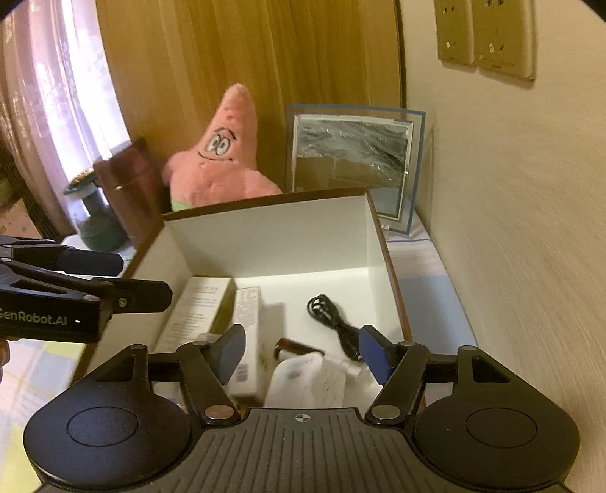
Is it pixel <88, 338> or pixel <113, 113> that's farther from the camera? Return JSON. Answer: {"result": "pixel <113, 113>"}
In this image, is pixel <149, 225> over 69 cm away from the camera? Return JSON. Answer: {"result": false}
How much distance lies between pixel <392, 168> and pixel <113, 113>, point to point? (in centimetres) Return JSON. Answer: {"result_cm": 149.4}
